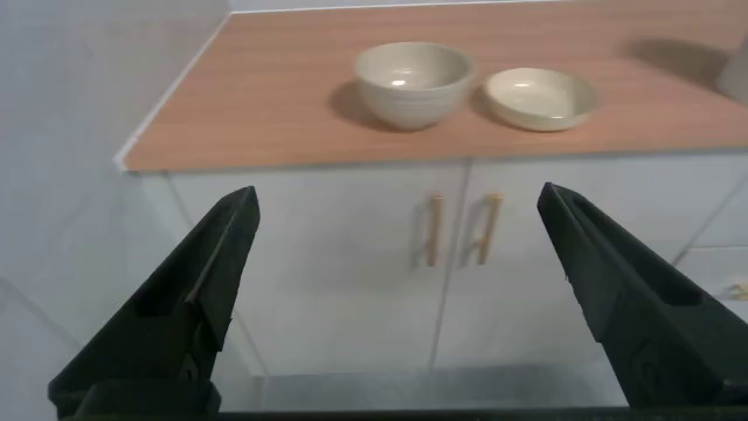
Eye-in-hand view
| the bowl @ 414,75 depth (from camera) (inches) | 19.2 |
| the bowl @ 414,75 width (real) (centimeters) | 11.6 |
